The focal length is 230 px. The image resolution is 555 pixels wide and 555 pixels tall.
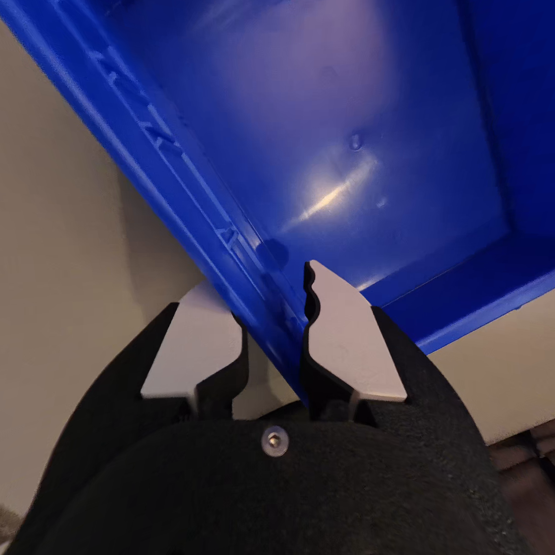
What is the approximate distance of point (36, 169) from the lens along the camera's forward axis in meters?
0.153

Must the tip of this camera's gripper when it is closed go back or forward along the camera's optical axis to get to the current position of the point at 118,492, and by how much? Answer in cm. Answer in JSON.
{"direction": "back", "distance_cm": 10.3}

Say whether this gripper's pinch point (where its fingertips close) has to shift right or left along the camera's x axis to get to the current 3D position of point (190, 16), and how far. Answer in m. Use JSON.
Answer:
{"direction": "left", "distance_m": 0.049}

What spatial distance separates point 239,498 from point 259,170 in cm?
16.6

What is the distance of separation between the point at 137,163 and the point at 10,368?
251mm

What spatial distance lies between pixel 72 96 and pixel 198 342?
0.262ft

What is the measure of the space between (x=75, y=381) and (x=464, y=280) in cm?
34.8

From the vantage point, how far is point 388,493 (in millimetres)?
43

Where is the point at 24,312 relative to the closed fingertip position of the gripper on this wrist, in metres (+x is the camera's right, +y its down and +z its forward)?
(-0.199, 0.036, 0.040)

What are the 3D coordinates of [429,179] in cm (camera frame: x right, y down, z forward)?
(11.6, -7.5, 17.8)

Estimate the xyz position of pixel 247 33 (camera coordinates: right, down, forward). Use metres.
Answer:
(-0.018, -0.144, 0.138)

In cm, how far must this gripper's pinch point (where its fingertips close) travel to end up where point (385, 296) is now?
11.9

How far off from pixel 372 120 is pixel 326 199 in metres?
0.059

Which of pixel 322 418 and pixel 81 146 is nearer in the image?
pixel 322 418

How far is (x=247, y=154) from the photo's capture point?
0.520 ft

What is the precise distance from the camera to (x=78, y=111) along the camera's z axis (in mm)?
67

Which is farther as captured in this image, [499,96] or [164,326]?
[499,96]

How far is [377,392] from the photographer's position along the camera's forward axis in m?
0.063

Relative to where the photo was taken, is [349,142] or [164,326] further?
[349,142]

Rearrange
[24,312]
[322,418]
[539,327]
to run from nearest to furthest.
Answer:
[322,418] → [24,312] → [539,327]

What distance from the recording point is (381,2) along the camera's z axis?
14.0 centimetres

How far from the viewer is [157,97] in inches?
5.00

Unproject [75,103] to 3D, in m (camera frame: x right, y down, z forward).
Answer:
(-0.057, -0.050, 0.066)

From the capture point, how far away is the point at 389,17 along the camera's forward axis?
143 millimetres

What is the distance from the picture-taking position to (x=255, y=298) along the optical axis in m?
0.105

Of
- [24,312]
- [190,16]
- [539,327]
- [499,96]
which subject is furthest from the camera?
[539,327]

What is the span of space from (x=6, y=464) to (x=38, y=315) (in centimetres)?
18.4
